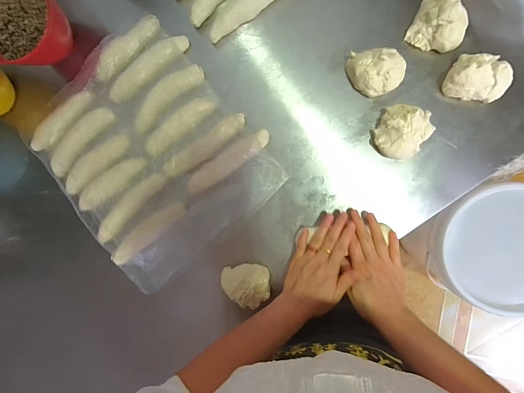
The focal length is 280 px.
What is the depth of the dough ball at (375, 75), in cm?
43.3
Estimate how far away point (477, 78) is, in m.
0.388
